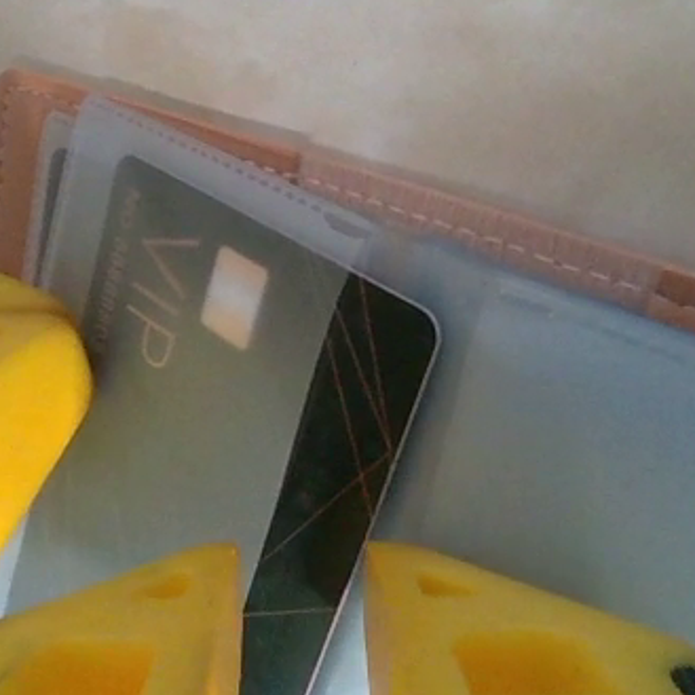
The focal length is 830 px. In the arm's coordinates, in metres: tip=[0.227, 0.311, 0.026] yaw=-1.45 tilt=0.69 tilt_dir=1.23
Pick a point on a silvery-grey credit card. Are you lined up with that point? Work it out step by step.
Silvery-grey credit card: pixel (260, 374)
Where the gripper would land if lowered vertically: (348, 551)
Error right in the picture ≈ -0.014 m
Error up in the picture ≈ 0.020 m
Picture right, in the arm's axes = (cos(yaw), sin(yaw)) = (cos(-1.45), sin(-1.45)) = (0.121, -0.993)
Picture up, in the arm's axes = (-sin(yaw), cos(yaw)) = (0.993, 0.121)
Move = error right × picture right + error up × picture up = -0.014 × (0.121, -0.993) + 0.020 × (0.993, 0.121) = (0.018, 0.016) m
New position = tip + move = (0.227, 0.311) + (0.018, 0.016) = (0.245, 0.327) m
Distance to move = √(0.018² + 0.016²) = 0.024 m
Lined up (within 0.02 m)? 0.024 ≥ 0.02, so no
